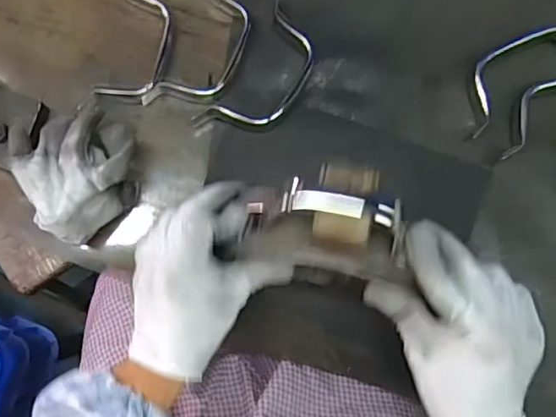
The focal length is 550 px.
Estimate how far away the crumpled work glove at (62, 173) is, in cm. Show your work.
Edge pixels: (84, 104), (84, 244)
True size ≈ 10.9 cm
Apparent size = 244 - 104 = 140 px
Distance = focal length · true size / apparent size = 550 · 10.9 / 140 = 42.8 cm
